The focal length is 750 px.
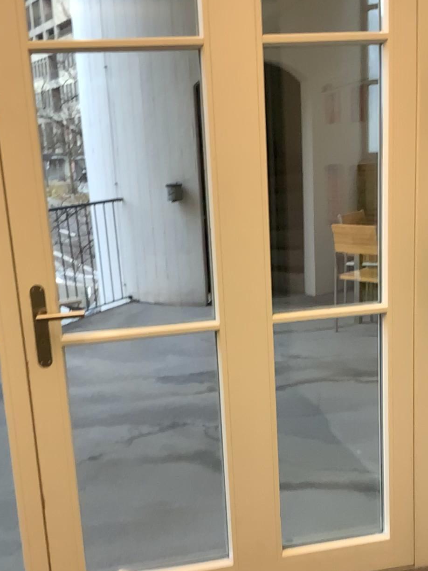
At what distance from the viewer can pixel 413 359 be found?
91.3 inches

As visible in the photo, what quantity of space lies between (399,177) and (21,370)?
3.99 ft

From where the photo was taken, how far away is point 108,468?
3494mm

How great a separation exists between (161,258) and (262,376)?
2475 millimetres

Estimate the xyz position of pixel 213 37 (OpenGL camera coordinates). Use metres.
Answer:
(0.00, 0.67, -2.06)

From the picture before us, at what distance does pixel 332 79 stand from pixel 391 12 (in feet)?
4.09

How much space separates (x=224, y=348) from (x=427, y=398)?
0.68 metres

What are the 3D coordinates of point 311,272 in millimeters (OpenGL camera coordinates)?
(503, 68, -3855)

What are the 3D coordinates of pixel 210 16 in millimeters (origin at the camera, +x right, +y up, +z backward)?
(-10, 720, -2054)

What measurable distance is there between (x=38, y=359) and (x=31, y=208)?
0.42 m

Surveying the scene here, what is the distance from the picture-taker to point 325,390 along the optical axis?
3.68 metres

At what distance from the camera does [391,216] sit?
7.30 feet

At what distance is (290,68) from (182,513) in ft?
7.89

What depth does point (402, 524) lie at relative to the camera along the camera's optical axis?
242 cm

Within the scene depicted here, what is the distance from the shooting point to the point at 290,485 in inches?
127

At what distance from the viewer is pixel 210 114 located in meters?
2.11

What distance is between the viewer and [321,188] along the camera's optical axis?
11.4 ft

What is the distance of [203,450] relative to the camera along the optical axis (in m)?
3.66
